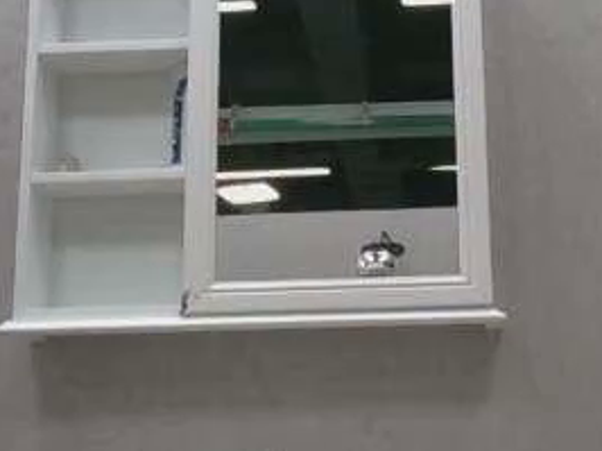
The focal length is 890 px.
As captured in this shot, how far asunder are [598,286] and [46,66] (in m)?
0.98

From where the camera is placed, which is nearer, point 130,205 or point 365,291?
point 365,291

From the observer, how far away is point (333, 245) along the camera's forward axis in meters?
1.38

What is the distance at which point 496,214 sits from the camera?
4.676 ft

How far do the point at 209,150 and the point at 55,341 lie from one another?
16.37 inches

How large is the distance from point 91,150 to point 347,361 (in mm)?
567

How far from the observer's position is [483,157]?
1.34 m

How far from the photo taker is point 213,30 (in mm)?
1478

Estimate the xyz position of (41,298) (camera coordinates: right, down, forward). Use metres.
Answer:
(-0.412, 0.119, 1.501)

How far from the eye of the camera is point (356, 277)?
1.36m

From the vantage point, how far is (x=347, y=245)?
1.38m

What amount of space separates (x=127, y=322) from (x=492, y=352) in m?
0.56

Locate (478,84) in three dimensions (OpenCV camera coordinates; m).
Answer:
(0.280, -0.220, 1.378)

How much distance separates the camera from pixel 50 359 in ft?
5.00

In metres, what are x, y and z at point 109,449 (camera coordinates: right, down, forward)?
(-0.304, 0.364, 1.472)

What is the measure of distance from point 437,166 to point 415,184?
0.149 feet

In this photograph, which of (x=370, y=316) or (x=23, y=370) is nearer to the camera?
(x=370, y=316)

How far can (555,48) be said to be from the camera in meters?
1.46

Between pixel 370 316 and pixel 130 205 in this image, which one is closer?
pixel 370 316

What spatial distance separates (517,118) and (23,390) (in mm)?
929

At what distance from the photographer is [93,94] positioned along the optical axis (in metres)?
1.60
